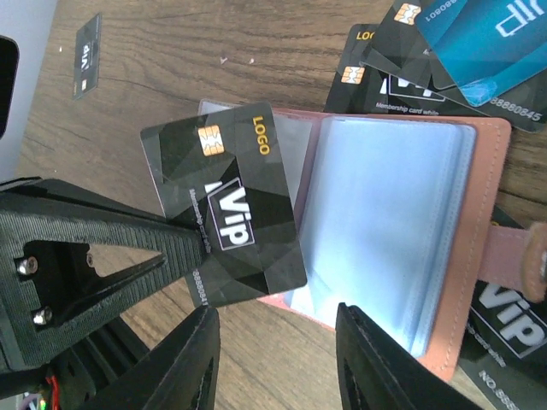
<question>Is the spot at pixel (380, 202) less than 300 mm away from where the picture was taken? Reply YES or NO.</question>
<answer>YES</answer>
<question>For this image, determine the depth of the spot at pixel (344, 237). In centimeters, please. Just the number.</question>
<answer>15.0</answer>
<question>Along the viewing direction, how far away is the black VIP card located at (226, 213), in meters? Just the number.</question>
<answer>0.141</answer>
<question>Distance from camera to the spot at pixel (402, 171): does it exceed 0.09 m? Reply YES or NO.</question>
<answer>YES</answer>
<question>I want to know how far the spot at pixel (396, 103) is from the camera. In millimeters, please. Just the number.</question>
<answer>155</answer>
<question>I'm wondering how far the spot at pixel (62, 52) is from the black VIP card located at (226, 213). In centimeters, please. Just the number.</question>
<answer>39.7</answer>
